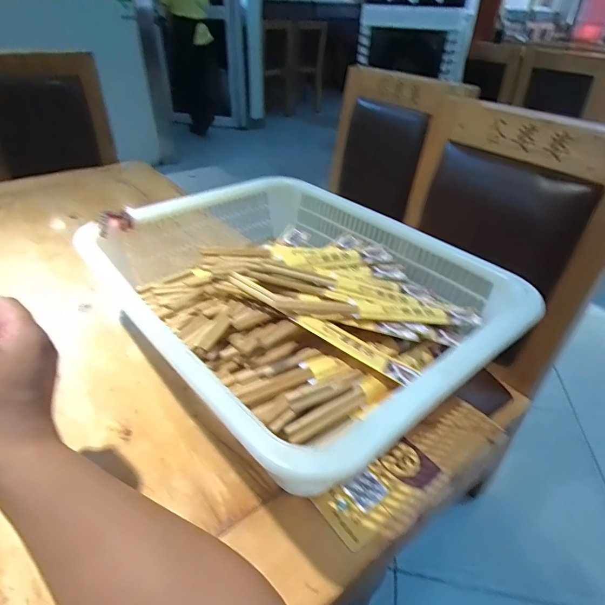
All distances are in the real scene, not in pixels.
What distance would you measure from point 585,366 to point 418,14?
5.880 feet

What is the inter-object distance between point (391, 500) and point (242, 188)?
46.6 cm

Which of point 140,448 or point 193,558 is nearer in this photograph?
point 193,558

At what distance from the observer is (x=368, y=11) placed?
6.660 feet

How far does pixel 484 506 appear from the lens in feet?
3.704

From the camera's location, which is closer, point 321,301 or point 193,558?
point 193,558

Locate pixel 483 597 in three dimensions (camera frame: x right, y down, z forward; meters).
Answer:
(0.452, 0.735, 1.008)

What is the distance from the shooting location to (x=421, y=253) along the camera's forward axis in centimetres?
52.5

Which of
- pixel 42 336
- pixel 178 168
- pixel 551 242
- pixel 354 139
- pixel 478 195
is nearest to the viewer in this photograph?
pixel 42 336

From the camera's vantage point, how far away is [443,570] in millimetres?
1044

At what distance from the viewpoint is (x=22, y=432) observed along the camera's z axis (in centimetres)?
23.8

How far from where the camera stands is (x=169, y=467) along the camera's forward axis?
0.384 metres

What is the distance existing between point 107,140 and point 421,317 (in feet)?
4.801

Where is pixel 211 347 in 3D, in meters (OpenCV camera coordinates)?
(-0.099, 0.049, 0.441)

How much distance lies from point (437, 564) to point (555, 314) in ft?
2.399

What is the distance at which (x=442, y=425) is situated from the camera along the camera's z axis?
42.5 cm

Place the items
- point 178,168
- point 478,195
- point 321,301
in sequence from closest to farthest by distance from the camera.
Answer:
1. point 321,301
2. point 478,195
3. point 178,168

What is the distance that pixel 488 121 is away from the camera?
0.789 metres

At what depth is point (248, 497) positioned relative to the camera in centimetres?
36.1

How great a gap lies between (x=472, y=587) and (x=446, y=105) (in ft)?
3.807

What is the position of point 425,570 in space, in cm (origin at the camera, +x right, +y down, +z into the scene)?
(31.4, 68.4, 103.1)

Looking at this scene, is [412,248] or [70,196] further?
[70,196]
